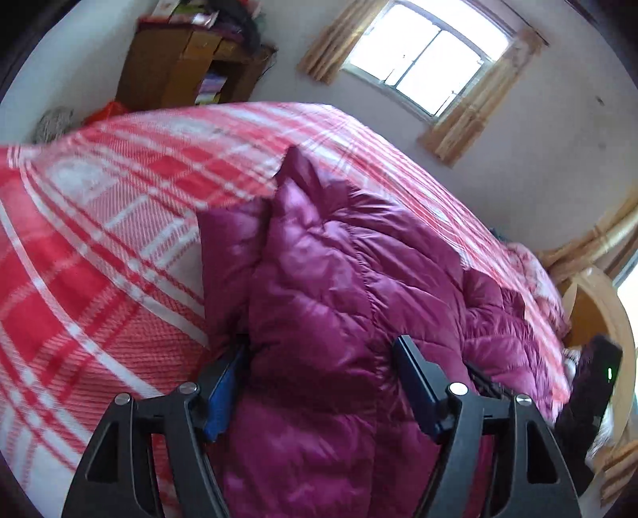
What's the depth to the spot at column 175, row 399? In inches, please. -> Roughly 2.5 in.
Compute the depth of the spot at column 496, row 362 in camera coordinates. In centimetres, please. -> Roughly 20.1 cm.
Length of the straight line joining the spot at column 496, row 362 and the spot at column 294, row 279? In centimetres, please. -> Roughly 23.7 cm.
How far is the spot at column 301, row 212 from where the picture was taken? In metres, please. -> Roughly 0.144 m.
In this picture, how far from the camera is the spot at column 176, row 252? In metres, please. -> Roughly 0.129 m.
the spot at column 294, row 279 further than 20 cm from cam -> Nope.
